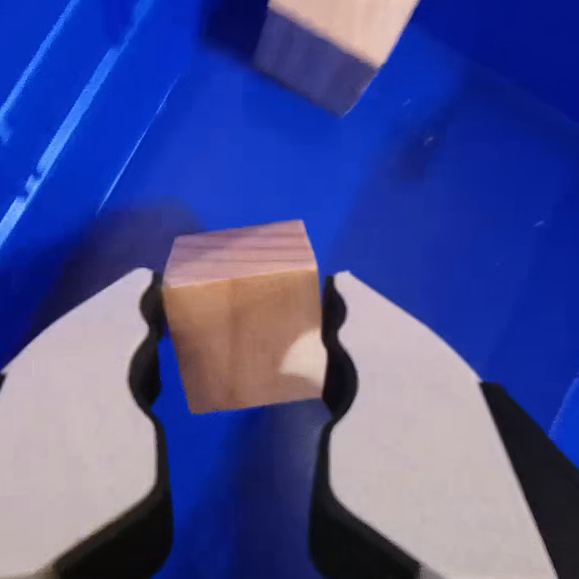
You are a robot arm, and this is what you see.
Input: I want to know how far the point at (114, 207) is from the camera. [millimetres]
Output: Somewhere near 187 mm.
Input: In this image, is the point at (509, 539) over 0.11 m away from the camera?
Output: No
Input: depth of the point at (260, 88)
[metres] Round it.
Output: I'd say 0.20 m.
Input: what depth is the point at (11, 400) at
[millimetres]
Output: Roughly 84 mm.
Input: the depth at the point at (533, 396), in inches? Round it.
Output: The point at (533, 396) sits about 8 in away.
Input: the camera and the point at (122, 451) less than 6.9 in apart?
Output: Yes
